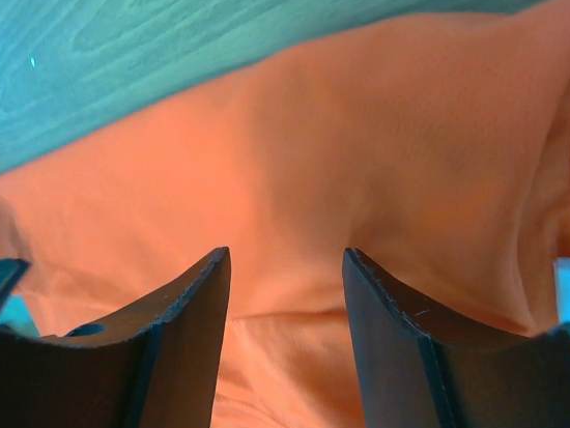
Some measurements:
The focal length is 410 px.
> how far the spot at pixel x=248, y=238 from the orange cloth at x=365, y=149
Answer in mm.
Just about 76 millimeters.
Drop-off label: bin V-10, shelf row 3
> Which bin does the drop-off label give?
The label gives bin V-10.
> How far into the scene is the orange cloth at x=365, y=149, counting from the camera? Answer in mm.
I'd say 147 millimeters.
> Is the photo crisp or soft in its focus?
The photo is rather soft and blurry, with little fine detail visible.
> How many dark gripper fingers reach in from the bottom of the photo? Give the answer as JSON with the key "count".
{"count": 2}
> What distance separates the spot at pixel x=72, y=23 from the camera? Answer in mm.
210 millimeters or so.
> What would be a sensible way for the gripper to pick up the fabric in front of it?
Pinch a raised fold or an edge of the fabric between the fingers and lift it gently so that it doesn't slip or drag.
